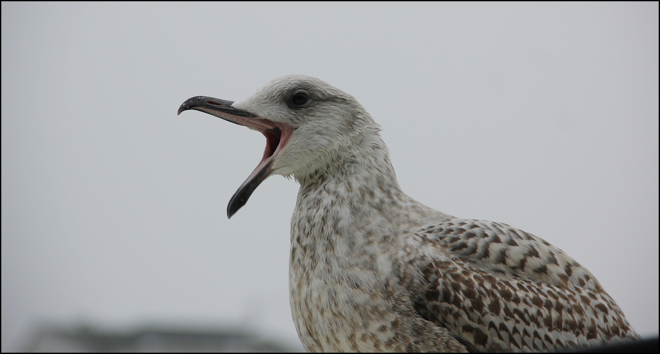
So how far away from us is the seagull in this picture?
32 cm.
